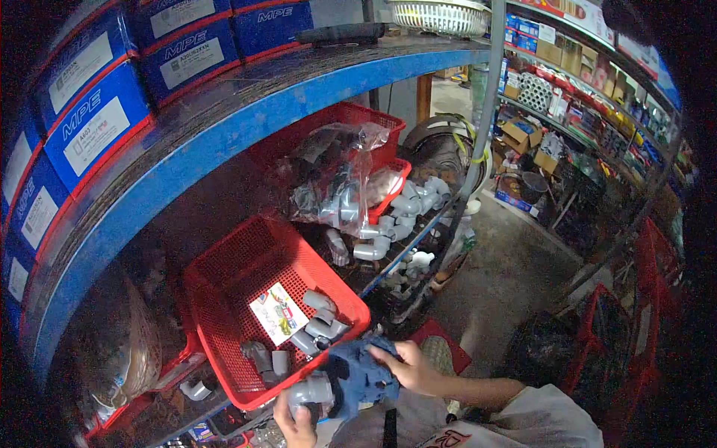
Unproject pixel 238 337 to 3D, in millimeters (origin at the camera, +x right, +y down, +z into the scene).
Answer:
(-243, 238, 407)

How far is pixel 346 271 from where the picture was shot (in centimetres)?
50.1

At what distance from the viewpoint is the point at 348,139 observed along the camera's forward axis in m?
0.410

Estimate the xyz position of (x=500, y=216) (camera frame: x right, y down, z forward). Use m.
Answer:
(1.305, -0.086, 1.699)

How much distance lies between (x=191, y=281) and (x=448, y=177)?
2.502ft

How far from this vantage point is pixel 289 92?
143 millimetres

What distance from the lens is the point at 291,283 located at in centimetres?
48.7

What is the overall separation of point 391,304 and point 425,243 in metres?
0.260

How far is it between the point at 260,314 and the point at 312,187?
296mm

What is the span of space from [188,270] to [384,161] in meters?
0.560

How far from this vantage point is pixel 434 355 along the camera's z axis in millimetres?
592

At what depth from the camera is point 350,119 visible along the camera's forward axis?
0.525 meters

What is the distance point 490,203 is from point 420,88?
175.1cm

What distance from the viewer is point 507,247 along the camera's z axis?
1534 mm

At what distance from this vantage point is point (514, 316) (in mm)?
1139

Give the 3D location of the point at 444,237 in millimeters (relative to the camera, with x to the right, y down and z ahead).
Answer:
(331, 38, 773)

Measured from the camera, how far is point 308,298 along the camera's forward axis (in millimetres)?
461

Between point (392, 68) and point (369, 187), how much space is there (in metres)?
0.376
